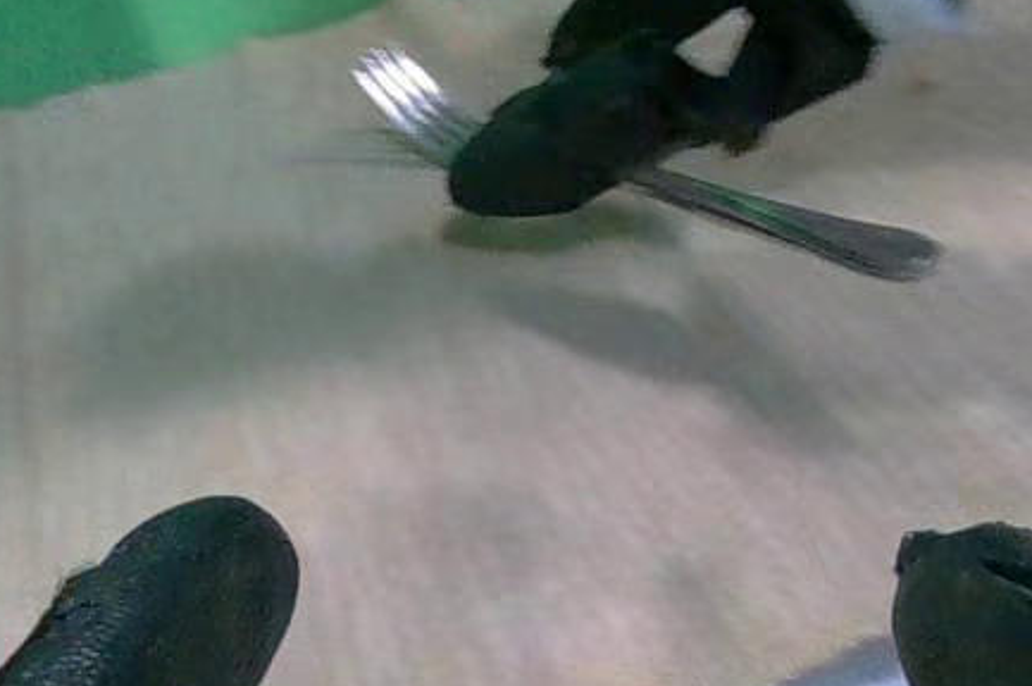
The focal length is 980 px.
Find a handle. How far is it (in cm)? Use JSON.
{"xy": [878, 251], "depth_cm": 26.5}
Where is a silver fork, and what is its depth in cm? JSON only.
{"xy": [418, 108], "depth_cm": 31.8}
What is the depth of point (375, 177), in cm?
31.5
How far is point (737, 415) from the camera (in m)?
0.237
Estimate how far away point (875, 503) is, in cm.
21.7
